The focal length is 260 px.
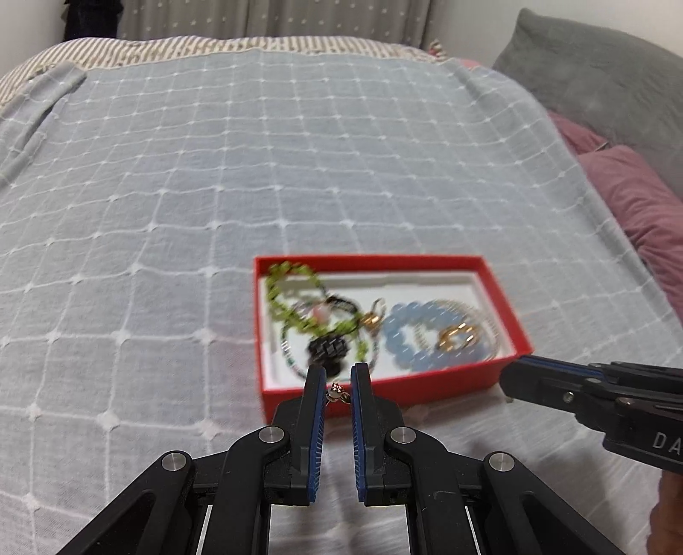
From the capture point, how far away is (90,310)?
0.676ft

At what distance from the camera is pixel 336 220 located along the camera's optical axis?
342 millimetres

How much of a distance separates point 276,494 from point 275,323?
0.131 m

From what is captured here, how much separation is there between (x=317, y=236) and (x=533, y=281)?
0.260 m

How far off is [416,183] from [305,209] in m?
0.201

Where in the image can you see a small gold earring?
(335, 394)

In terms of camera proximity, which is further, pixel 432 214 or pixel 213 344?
pixel 432 214

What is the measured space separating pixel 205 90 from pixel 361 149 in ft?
1.322

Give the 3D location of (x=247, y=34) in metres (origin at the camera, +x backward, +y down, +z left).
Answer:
(-1.553, -1.722, 0.646)

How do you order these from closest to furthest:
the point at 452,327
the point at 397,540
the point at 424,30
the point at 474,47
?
1. the point at 397,540
2. the point at 452,327
3. the point at 474,47
4. the point at 424,30

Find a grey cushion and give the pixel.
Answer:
(598, 73)

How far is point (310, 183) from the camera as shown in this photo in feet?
1.276

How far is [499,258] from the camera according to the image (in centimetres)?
34.9

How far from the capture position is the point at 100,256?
0.811ft

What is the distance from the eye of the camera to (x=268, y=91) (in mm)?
576

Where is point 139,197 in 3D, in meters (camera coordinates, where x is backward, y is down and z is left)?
(-0.321, -0.112, 0.254)

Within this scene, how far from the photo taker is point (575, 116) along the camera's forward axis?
30.65 inches

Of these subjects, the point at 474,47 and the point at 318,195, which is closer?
the point at 318,195

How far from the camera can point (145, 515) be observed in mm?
48
